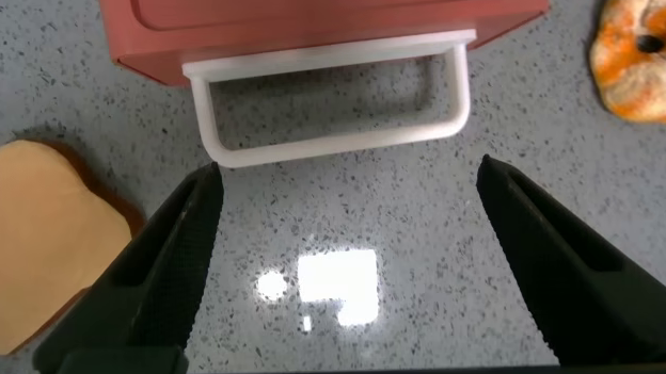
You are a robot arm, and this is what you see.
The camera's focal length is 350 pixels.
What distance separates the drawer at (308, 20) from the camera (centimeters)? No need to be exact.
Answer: It's about 15 centimeters away.
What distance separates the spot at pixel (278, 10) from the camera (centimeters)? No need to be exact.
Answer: It's about 15 centimeters away.
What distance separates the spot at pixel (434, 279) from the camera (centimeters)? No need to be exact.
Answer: It's about 25 centimeters away.
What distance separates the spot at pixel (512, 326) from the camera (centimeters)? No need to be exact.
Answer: It's about 26 centimeters away.
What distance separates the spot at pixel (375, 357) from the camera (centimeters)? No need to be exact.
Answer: It's about 25 centimeters away.
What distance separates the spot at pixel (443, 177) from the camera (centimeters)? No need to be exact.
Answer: It's about 24 centimeters away.
